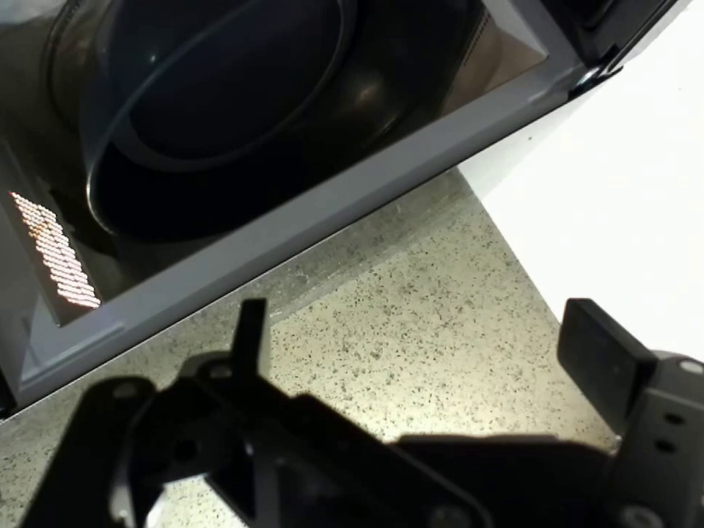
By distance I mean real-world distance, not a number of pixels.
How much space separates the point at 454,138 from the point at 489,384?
1.257 feet

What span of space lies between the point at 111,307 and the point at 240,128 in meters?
0.229

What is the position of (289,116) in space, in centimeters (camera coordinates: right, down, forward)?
(-5.6, -13.0, 47.2)

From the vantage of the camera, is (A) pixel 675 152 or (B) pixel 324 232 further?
(A) pixel 675 152

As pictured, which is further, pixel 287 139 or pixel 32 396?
pixel 287 139

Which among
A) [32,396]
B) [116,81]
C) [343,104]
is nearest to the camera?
[32,396]

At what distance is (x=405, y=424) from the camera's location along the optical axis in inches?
23.58

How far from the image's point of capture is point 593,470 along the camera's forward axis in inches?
3.59

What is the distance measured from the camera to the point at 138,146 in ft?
1.314

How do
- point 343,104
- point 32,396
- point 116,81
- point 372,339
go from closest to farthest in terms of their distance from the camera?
point 32,396 < point 116,81 < point 343,104 < point 372,339

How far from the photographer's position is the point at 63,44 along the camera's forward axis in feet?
1.175

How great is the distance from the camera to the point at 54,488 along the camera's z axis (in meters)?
0.080

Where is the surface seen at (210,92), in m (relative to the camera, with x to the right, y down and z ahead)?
(-0.108, -0.131, 0.402)

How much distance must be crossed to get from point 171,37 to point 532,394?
1.681 ft

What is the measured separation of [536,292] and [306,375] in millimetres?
282

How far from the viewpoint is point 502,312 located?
630 millimetres

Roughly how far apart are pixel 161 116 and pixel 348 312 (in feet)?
1.024

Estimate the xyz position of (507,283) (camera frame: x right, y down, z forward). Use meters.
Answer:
(0.179, 0.023, 0.637)

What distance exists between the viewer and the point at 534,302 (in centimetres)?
63.5

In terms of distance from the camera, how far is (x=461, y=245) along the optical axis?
643mm

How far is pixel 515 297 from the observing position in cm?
63.5

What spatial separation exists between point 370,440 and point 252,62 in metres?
0.373

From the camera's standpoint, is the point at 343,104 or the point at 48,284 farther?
the point at 343,104
